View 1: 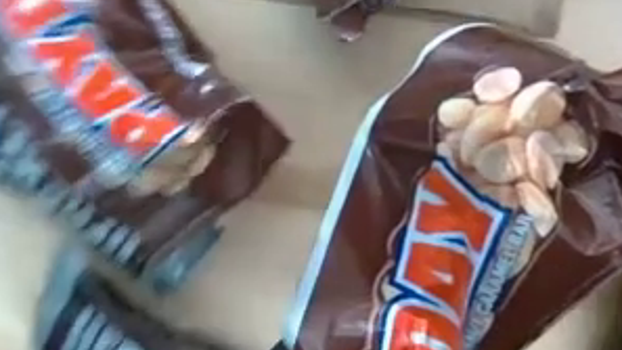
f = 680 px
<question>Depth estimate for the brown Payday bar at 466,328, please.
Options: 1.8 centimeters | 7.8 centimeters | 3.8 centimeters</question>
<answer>7.8 centimeters</answer>
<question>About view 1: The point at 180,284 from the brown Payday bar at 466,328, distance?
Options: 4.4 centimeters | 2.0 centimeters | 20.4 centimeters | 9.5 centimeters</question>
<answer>9.5 centimeters</answer>
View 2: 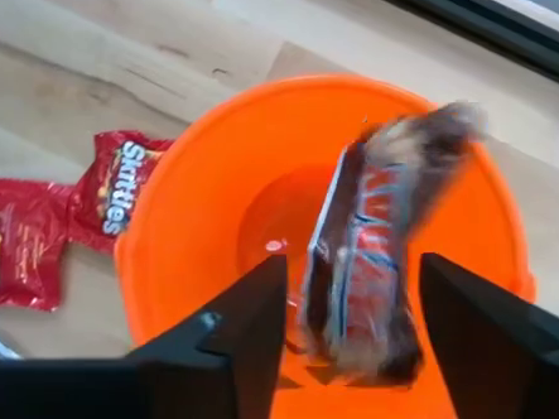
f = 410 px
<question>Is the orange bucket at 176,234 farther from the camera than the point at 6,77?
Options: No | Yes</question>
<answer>No</answer>
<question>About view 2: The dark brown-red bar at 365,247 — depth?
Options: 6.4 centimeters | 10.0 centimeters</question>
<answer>10.0 centimeters</answer>
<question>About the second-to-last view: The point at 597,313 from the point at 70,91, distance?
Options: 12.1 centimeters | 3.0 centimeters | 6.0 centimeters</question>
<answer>12.1 centimeters</answer>
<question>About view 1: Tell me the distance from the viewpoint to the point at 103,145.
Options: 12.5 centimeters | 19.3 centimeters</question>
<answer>12.5 centimeters</answer>
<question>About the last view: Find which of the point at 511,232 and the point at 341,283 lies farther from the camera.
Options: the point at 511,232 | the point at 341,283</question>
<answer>the point at 511,232</answer>
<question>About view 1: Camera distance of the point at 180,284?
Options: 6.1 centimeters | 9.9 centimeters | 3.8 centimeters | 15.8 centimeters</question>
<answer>15.8 centimeters</answer>
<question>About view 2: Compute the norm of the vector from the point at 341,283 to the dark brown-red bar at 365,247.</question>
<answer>1.0 centimeters.</answer>
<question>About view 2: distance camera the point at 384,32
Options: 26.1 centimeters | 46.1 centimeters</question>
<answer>26.1 centimeters</answer>
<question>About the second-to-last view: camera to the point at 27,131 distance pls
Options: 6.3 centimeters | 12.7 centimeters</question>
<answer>12.7 centimeters</answer>
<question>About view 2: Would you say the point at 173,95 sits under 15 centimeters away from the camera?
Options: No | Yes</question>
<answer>No</answer>
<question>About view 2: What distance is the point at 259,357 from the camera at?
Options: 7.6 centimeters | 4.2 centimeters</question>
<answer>7.6 centimeters</answer>
